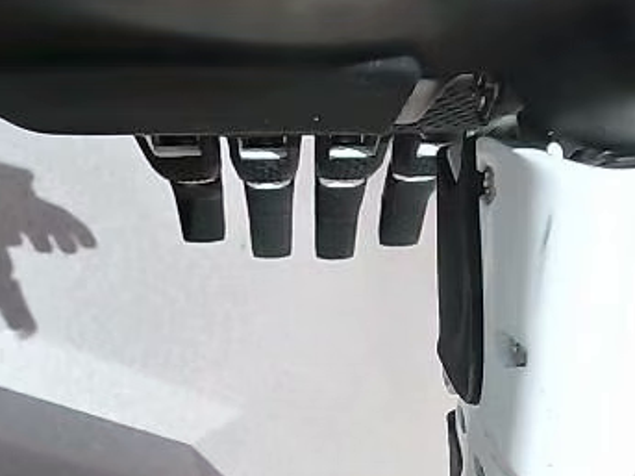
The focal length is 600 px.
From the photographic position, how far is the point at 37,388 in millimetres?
581

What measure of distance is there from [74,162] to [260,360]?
322 mm

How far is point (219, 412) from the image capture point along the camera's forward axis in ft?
2.34

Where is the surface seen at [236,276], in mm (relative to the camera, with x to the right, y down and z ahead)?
(-101, 49, 742)

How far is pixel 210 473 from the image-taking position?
59.8cm

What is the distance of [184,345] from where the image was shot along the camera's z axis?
0.69 meters

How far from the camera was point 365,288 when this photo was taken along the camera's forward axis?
88.6cm

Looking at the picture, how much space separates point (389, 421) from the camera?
902 millimetres

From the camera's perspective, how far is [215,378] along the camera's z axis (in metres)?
0.71

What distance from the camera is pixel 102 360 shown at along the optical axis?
62.6 cm

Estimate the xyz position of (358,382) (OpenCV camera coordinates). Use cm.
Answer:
(6.0, 21.4, 86.6)

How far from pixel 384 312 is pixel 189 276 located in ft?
1.10

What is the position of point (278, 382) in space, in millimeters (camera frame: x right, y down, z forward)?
(-51, 191, 772)

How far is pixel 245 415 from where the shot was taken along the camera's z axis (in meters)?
0.74

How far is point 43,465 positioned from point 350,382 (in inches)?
19.78
